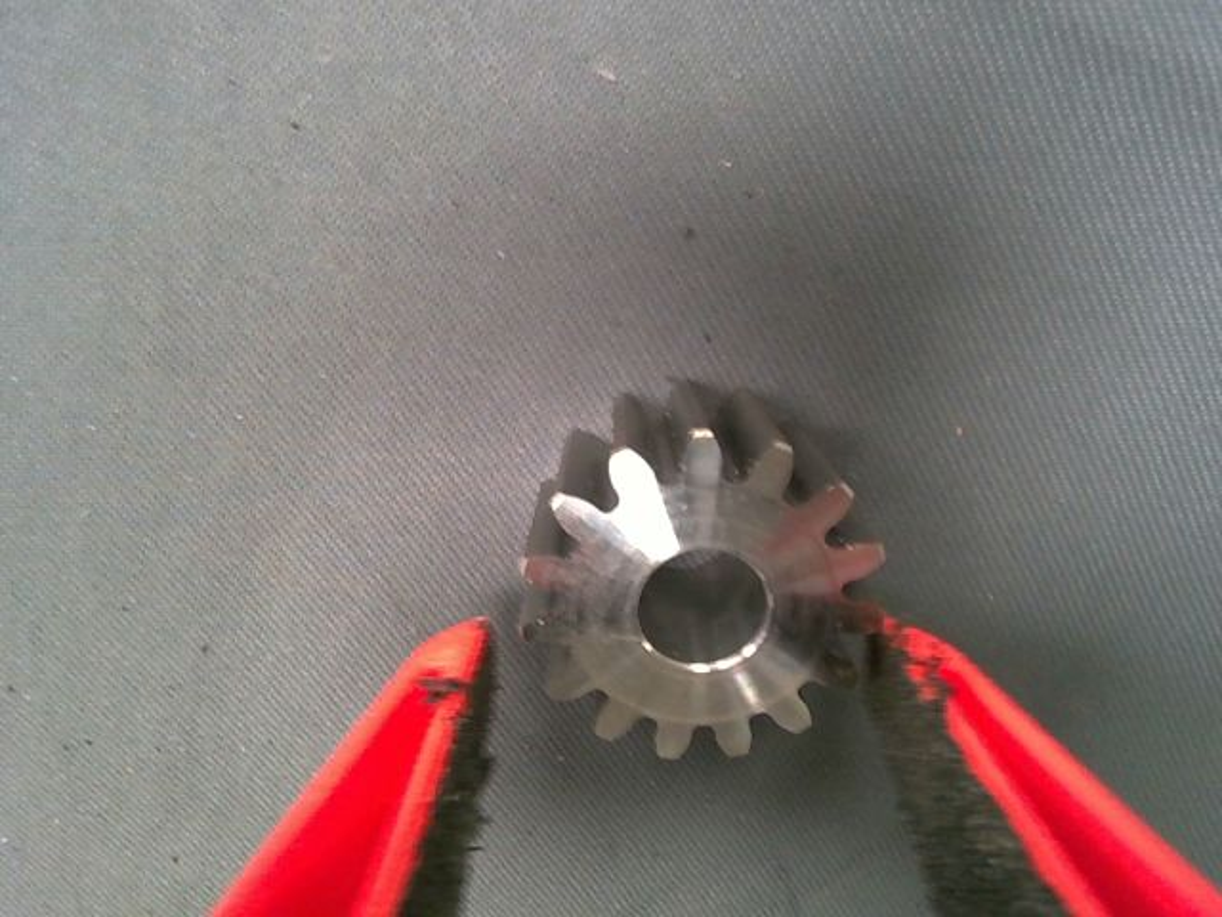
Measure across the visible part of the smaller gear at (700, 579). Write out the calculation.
Physical size ≈ 4.5 cm
Endpoints: (655, 743), (752, 395)
Apparent size = √((752 - 655)² + (743 - 395)²) = 361 px
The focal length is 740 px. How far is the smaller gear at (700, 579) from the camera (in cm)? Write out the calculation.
Depth = focal length × physical size / apparent size = 740 × 4.5 / 361 = 9.2 cm
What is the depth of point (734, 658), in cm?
8.6
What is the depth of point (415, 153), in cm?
9.0
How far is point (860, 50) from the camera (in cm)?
8.7
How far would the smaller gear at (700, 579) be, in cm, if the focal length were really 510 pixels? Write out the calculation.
Depth = focal length × physical size / apparent size = 510 × 4.5 / 361 = 6.4 cm
